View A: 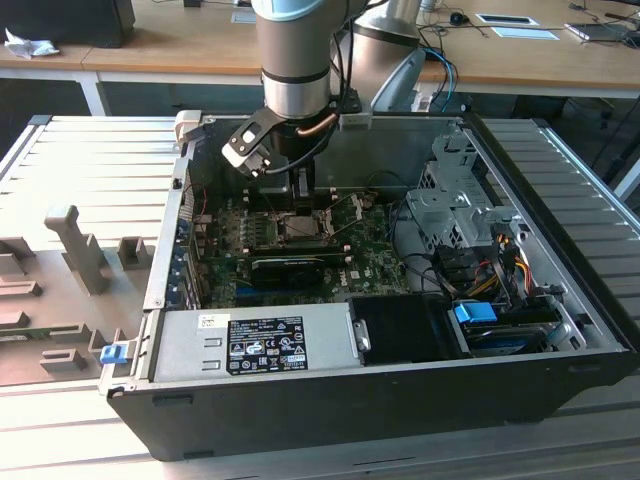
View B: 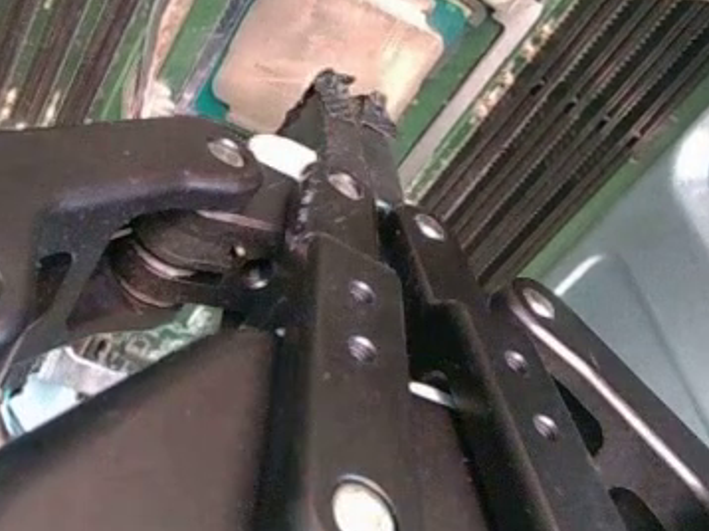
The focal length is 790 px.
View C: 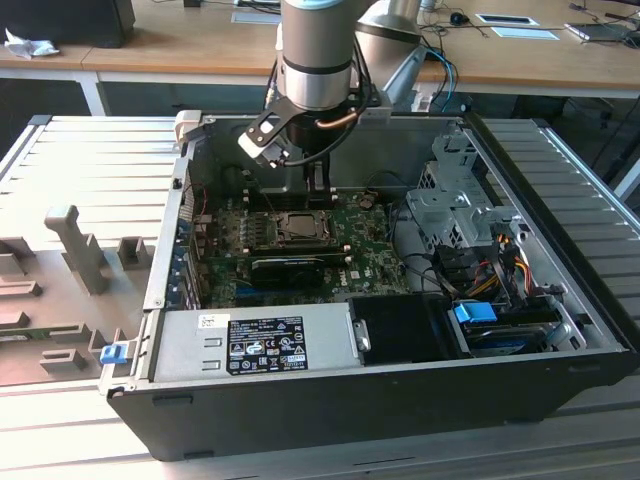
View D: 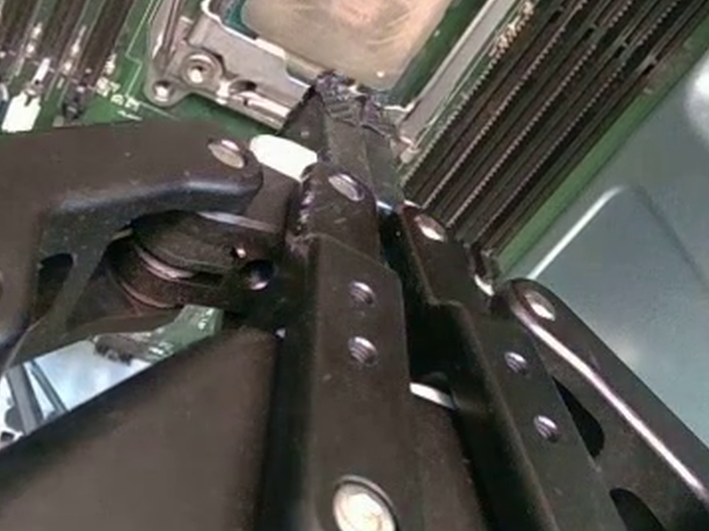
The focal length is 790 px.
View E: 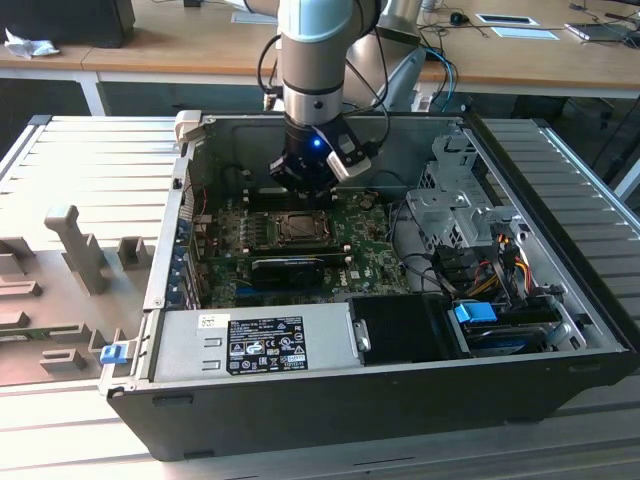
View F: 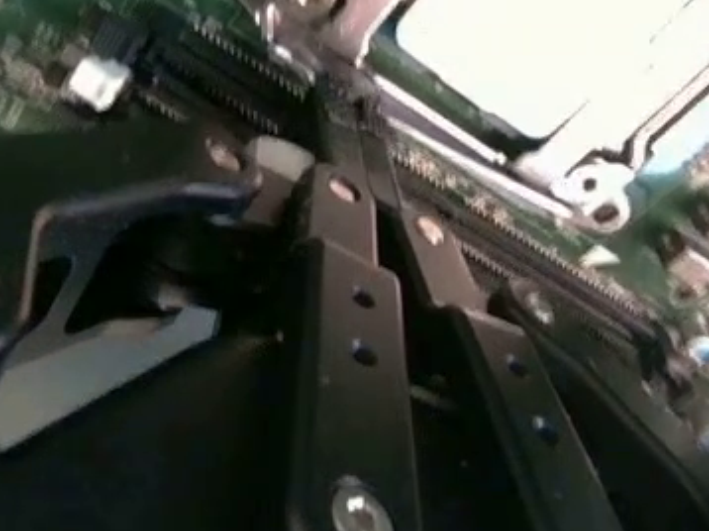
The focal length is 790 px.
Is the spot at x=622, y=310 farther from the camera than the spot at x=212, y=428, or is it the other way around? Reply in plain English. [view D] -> That would be the spot at x=622, y=310.
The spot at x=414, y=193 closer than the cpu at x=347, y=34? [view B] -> no
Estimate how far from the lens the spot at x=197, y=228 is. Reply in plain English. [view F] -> Looks like 4.2 in.
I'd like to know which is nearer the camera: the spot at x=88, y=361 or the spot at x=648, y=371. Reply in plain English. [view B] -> That would be the spot at x=648, y=371.
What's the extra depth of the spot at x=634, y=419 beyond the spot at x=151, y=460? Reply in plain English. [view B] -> Roughly 1.7 in farther from the camera.
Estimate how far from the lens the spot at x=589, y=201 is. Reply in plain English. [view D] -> Its depth is about 9.0 in.
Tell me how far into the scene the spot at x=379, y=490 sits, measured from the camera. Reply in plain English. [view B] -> It's roughly 2.7 in from the lens.
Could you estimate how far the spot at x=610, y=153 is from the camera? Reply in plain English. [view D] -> It's roughly 8.8 in from the lens.
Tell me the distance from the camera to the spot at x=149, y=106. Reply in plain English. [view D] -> Maybe 7.8 in.
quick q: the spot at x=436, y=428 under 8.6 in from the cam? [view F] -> yes
